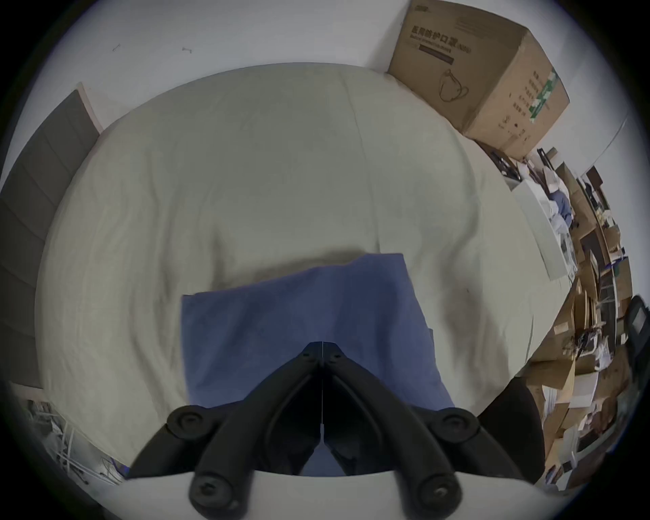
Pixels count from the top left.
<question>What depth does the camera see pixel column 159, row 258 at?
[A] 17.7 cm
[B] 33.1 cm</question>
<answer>[A] 17.7 cm</answer>
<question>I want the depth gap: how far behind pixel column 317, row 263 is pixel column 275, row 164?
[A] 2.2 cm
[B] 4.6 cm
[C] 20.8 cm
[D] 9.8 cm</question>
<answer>[B] 4.6 cm</answer>
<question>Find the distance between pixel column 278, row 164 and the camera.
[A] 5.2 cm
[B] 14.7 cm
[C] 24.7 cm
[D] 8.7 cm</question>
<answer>[C] 24.7 cm</answer>
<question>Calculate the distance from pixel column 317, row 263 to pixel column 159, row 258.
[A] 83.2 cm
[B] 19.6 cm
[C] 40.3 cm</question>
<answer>[B] 19.6 cm</answer>
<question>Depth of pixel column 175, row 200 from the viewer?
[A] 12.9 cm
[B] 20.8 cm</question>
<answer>[B] 20.8 cm</answer>
